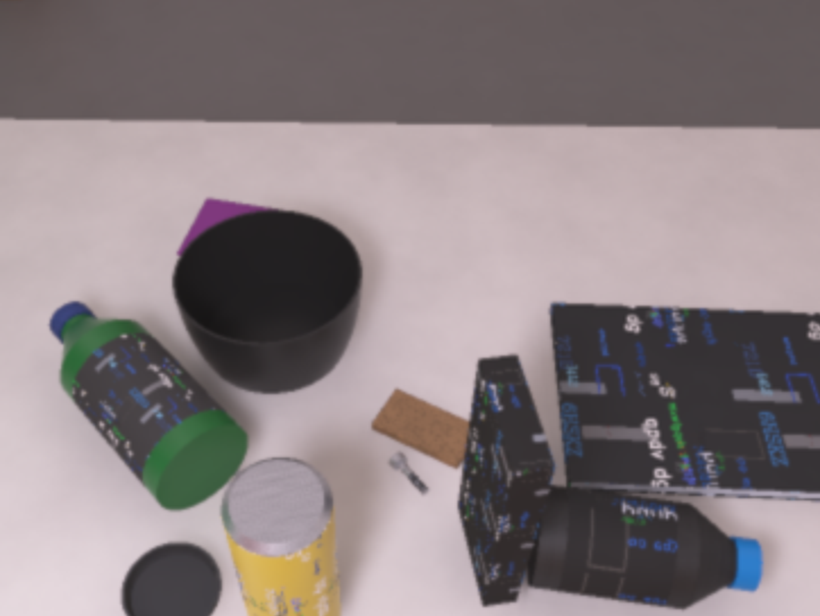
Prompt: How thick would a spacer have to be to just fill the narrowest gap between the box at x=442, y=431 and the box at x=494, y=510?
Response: 26 mm

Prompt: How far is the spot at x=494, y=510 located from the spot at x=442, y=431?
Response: 142 mm

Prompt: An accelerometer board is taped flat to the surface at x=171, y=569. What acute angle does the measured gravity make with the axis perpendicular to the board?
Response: 1 degree

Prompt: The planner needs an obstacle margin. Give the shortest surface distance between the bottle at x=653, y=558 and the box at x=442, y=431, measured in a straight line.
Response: 58 mm

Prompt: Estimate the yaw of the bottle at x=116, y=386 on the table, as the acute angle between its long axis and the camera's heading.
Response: 45 degrees

